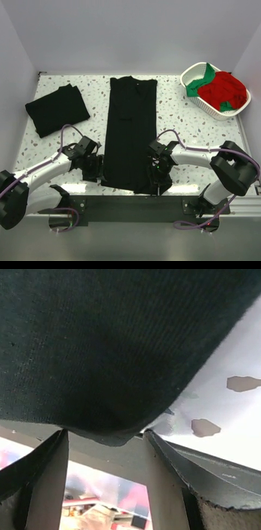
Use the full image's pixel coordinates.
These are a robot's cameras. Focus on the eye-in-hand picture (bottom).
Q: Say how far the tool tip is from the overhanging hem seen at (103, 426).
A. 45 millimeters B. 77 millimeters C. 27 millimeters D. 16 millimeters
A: A
